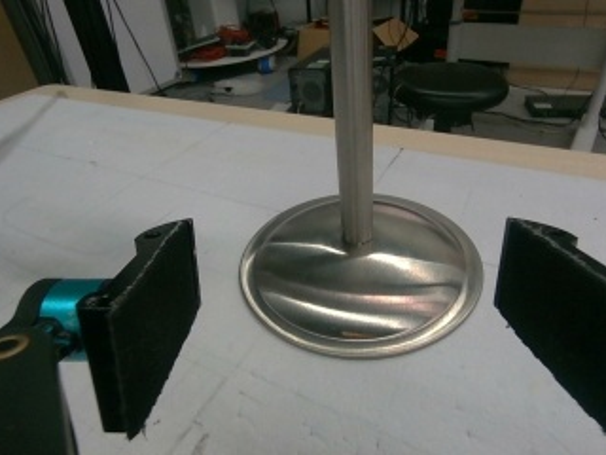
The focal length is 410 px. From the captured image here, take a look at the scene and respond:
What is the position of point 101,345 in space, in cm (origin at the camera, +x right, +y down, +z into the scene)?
(-3.2, 1.9, 6.5)

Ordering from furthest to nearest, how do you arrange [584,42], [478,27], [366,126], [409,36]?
[409,36], [478,27], [584,42], [366,126]

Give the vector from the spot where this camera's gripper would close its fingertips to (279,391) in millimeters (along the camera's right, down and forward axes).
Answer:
(-20, 70, 79)

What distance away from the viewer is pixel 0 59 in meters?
1.581

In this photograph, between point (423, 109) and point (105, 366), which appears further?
point (423, 109)

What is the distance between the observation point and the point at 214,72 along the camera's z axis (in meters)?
2.870

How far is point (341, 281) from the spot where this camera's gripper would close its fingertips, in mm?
125

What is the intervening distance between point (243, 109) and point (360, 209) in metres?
0.328

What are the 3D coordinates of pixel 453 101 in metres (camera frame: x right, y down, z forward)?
(0.385, -0.322, 1.048)

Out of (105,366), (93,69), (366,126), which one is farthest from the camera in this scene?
(93,69)

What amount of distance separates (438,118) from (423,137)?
2.588 feet

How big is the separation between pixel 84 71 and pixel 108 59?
30.4 centimetres

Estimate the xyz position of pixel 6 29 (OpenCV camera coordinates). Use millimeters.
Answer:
(-1145, -765, 1581)

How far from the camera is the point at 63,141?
1.526 ft

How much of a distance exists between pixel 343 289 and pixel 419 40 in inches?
109.45

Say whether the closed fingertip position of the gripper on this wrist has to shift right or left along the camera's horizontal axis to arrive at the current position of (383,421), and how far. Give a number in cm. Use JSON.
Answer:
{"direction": "right", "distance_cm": 2.5}

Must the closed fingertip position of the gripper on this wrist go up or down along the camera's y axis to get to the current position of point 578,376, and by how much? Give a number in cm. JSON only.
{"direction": "down", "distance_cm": 2.1}

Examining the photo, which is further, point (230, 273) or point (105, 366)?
point (230, 273)

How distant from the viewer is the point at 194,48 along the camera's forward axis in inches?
110.00

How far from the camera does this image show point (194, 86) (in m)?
2.708

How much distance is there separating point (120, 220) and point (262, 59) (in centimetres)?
275.0

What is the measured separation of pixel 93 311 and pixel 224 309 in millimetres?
175

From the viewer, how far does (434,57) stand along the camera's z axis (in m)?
2.512

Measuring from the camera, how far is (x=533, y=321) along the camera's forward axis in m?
0.089

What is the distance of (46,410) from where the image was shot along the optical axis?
0.154 ft

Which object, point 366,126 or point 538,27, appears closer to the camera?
point 366,126

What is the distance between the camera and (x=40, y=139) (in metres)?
0.479
